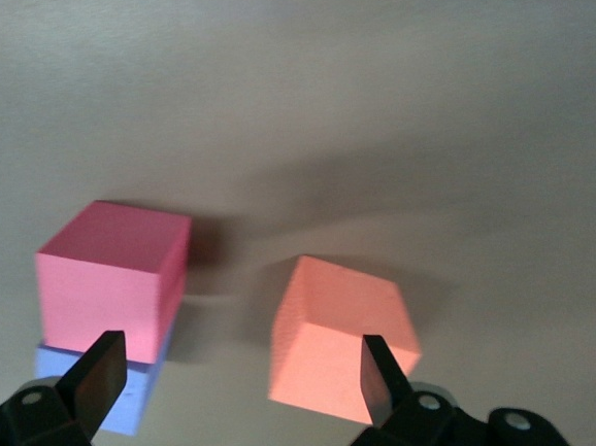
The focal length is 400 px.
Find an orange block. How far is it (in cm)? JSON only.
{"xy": [333, 304], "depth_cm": 21.3}
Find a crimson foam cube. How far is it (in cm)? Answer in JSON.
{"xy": [111, 273], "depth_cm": 18.9}
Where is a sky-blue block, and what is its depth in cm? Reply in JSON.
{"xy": [52, 361], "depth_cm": 21.7}
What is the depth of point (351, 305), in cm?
21.7
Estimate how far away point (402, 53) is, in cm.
19.2
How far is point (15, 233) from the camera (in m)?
0.254
